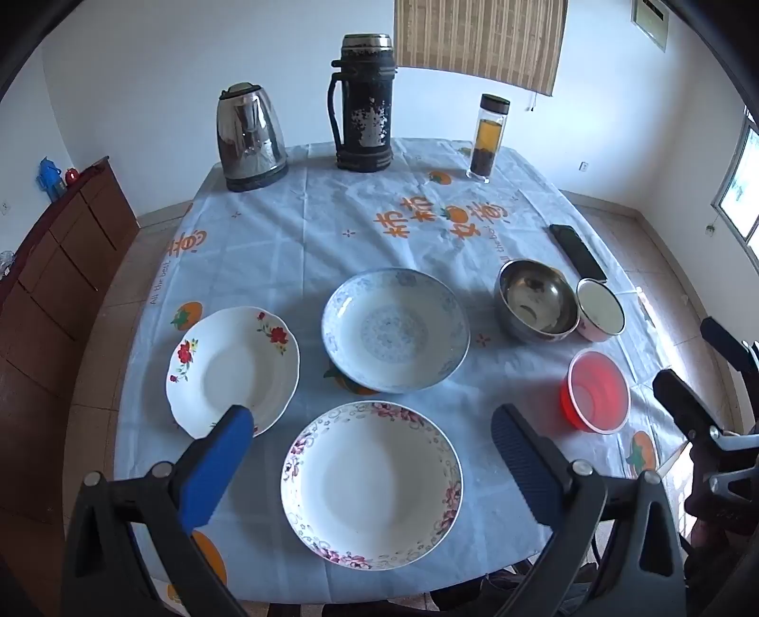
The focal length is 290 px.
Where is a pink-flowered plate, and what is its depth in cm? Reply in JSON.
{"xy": [370, 482], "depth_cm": 26.1}
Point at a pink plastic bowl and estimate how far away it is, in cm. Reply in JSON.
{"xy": [594, 388], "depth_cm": 30.8}
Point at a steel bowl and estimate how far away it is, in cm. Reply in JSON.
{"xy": [536, 305], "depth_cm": 35.8}
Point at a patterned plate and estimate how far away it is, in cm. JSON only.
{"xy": [393, 326], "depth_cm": 36.3}
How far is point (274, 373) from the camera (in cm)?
32.1
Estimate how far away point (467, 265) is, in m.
0.430
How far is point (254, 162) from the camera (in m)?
0.526
